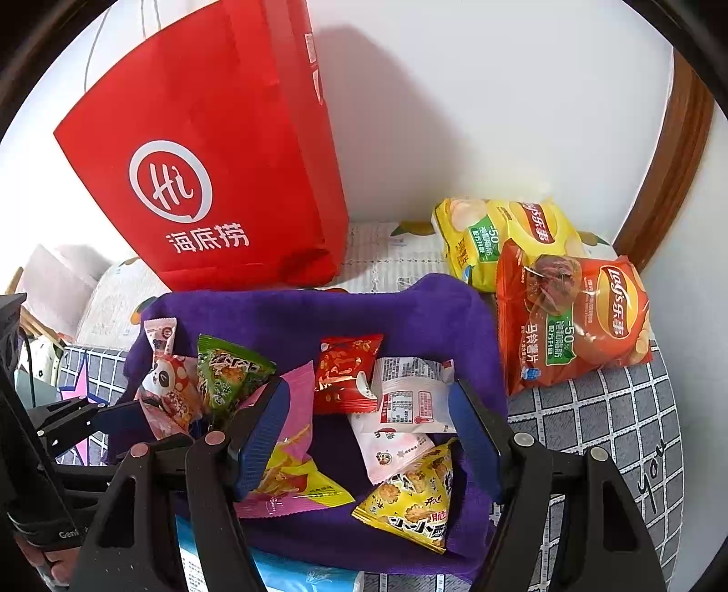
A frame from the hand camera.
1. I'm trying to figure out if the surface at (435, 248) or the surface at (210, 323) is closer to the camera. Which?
The surface at (210, 323).
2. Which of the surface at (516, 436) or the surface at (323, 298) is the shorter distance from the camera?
The surface at (516, 436).
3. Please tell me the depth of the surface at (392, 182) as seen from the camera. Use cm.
30.4cm.
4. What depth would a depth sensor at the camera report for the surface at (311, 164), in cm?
18.1cm.
